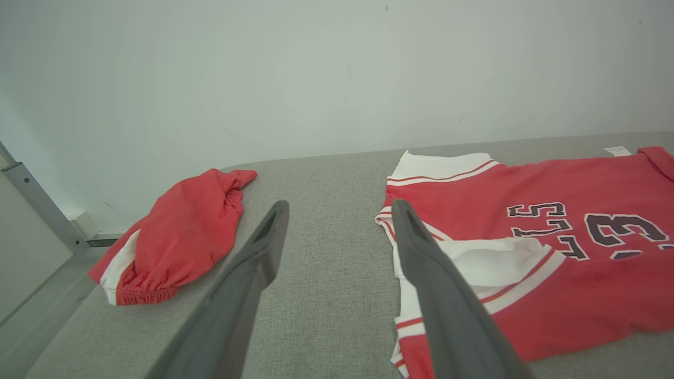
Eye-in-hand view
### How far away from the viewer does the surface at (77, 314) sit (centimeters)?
26.4 centimeters.

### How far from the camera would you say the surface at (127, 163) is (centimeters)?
70.2 centimeters.

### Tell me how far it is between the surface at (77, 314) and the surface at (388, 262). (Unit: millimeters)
342 millimeters.

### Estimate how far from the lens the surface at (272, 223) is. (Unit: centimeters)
9.0 centimeters.

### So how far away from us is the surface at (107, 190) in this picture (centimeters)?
75.4 centimeters.

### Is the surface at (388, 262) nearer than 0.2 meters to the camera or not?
No.

